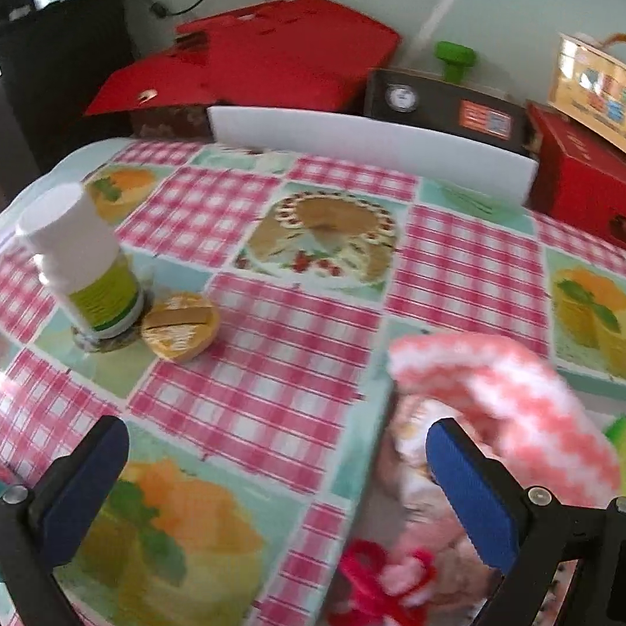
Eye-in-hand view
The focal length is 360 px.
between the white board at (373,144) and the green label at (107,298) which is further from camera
the white board
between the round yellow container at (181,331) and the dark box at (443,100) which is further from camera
the dark box
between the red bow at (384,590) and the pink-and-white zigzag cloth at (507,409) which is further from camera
the pink-and-white zigzag cloth
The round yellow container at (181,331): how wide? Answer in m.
0.049 m
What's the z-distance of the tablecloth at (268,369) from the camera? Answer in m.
0.213 m
